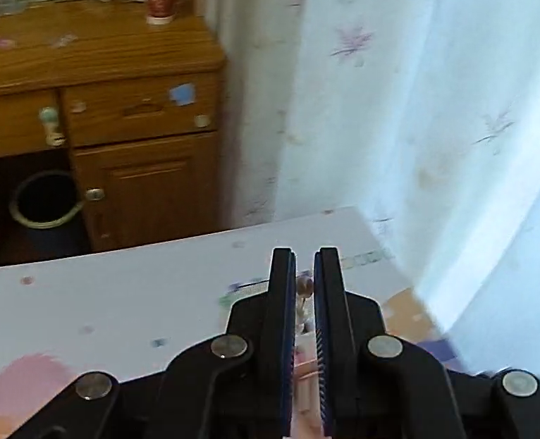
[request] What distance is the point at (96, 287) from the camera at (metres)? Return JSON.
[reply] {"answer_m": 0.521}
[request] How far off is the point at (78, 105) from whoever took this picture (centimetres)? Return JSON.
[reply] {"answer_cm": 78.8}
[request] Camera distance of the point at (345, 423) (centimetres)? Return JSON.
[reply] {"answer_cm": 6.8}
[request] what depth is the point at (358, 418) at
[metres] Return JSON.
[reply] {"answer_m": 0.067}
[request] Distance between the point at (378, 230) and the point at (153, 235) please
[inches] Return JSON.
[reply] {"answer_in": 26.7}
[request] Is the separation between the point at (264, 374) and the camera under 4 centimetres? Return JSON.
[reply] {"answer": false}
